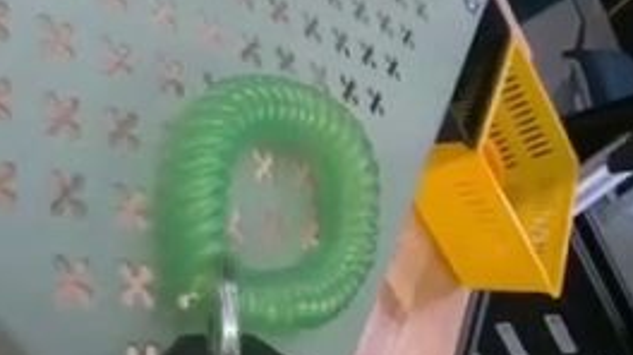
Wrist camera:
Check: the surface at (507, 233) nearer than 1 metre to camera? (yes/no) yes
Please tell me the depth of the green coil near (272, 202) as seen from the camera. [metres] 0.134 metres
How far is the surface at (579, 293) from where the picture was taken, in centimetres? 72.3 centimetres
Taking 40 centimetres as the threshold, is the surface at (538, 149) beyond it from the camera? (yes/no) yes
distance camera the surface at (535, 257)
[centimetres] 49.0 centimetres
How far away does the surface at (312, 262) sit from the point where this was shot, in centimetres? 13.3 centimetres
